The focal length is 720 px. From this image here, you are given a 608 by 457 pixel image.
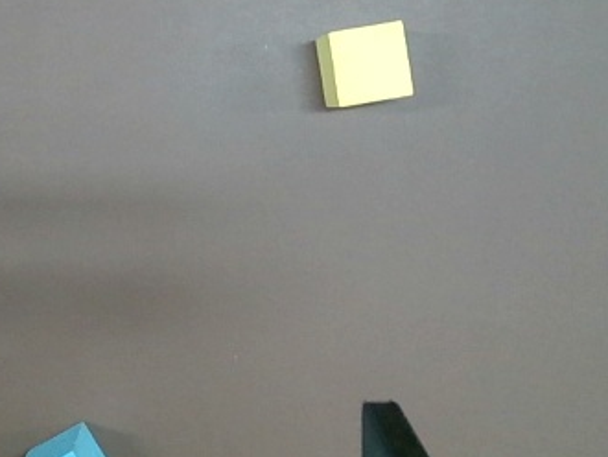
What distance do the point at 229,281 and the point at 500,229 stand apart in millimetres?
242

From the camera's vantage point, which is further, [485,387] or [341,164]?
[485,387]

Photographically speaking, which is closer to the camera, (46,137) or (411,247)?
(46,137)

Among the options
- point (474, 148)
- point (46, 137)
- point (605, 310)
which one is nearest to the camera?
point (46, 137)

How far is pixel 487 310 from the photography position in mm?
671

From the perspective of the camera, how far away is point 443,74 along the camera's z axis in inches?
24.65

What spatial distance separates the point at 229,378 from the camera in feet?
2.147

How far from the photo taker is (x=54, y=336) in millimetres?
627

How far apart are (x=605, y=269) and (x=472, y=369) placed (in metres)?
0.146

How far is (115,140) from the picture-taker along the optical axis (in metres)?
0.601

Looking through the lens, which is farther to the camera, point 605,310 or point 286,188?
point 605,310

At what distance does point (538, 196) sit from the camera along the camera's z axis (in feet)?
2.156

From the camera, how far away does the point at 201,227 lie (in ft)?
2.051

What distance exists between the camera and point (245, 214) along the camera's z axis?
2.060ft

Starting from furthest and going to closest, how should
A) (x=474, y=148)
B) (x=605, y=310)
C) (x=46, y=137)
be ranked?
1. (x=605, y=310)
2. (x=474, y=148)
3. (x=46, y=137)

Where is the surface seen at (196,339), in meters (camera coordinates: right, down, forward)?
(-0.097, 0.099, 0.644)

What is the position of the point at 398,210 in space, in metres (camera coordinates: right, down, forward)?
(0.081, -0.017, 0.644)

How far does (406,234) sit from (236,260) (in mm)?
151

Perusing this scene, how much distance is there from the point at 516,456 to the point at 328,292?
23.0 centimetres

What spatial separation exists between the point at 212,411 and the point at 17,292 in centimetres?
20.6

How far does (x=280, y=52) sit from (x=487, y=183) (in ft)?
0.701

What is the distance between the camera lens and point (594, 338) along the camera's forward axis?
2.258 ft

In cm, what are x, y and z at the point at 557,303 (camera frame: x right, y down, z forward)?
(22.1, 6.4, 67.8)
